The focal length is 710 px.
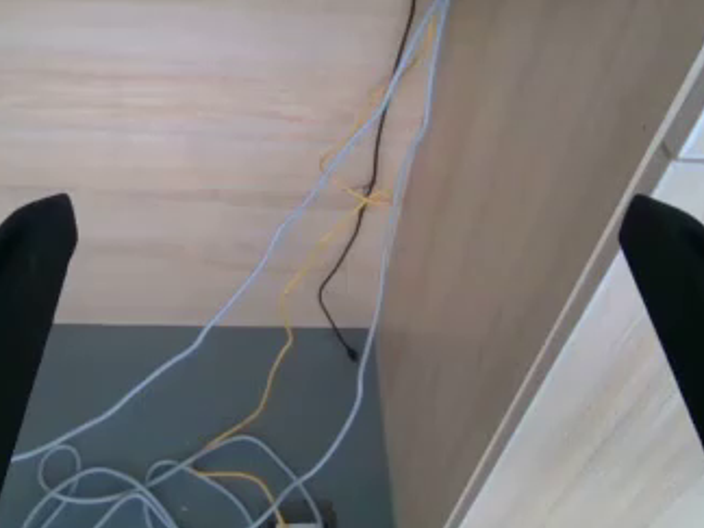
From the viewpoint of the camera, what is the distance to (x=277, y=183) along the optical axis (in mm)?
1008

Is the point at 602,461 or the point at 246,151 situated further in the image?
the point at 246,151

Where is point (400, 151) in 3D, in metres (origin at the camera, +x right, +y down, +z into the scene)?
(0.064, -0.149, 0.969)

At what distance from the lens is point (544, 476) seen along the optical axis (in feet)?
2.216

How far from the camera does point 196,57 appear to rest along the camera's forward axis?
2.818 feet

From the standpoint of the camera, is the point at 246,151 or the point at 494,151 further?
the point at 246,151

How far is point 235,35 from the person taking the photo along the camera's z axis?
84.3 cm

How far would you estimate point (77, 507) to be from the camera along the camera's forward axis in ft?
3.362

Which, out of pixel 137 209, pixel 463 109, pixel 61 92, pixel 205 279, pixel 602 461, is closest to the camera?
pixel 602 461

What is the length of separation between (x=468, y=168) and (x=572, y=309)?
0.264m

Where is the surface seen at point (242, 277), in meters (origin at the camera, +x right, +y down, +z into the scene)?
(-0.174, 0.022, 1.146)

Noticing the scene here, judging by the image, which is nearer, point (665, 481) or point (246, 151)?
point (665, 481)

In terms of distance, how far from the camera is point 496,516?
74.0 centimetres

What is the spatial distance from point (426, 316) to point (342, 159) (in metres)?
0.242

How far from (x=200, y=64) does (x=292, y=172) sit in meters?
0.201

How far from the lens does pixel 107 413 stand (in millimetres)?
1105

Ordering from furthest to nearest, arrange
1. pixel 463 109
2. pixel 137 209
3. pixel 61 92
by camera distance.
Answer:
pixel 137 209 → pixel 61 92 → pixel 463 109

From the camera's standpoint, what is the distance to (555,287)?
0.549 m

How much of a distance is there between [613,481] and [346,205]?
51.2 cm

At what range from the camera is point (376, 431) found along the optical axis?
1136 millimetres

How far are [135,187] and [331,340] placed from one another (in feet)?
1.361

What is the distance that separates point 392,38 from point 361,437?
598mm

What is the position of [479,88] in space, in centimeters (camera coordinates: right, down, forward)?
(12.4, -17.2, 72.2)
